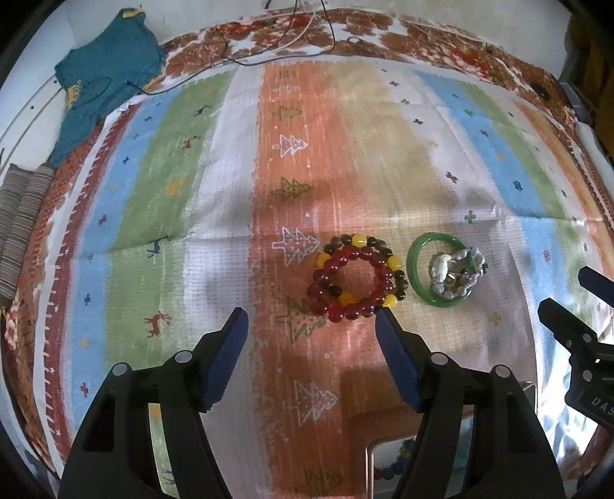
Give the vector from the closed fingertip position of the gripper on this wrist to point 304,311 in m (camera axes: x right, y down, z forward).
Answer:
(-0.005, 0.013, 0.056)

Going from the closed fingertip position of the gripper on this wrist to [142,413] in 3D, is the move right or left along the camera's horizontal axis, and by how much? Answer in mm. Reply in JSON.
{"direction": "left", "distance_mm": 61}

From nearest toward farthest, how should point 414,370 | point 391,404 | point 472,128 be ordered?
1. point 414,370
2. point 391,404
3. point 472,128

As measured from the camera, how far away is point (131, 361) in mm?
163

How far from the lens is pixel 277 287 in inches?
7.65

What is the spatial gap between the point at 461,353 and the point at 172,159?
1.308ft

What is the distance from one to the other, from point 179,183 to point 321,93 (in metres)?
0.245

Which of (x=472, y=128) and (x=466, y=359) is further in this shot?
(x=472, y=128)

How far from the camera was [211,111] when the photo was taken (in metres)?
0.296

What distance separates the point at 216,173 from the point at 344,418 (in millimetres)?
276

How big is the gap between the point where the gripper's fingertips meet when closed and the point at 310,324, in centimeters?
5.7

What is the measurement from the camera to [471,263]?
0.196 metres

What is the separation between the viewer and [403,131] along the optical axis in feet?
0.884

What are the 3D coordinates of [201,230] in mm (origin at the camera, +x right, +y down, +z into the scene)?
(-108, -23, 214)

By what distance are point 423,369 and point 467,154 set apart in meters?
0.314

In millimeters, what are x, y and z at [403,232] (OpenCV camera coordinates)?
(89, -20, 214)

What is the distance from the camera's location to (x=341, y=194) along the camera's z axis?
0.231 metres

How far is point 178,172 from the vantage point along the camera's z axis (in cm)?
25.0

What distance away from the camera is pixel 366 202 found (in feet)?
0.743

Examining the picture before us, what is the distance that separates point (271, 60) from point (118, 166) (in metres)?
0.358

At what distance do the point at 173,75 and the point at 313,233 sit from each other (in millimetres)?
576

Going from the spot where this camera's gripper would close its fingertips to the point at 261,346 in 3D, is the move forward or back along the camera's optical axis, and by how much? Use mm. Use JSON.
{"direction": "forward", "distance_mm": 42}

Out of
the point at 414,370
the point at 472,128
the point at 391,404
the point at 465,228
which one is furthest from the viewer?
the point at 472,128

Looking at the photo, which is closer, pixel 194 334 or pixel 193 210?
pixel 194 334

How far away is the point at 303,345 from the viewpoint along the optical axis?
6.88 inches

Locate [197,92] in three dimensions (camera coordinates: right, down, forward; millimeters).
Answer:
(-215, -303, 330)

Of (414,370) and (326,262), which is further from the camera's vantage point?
(326,262)
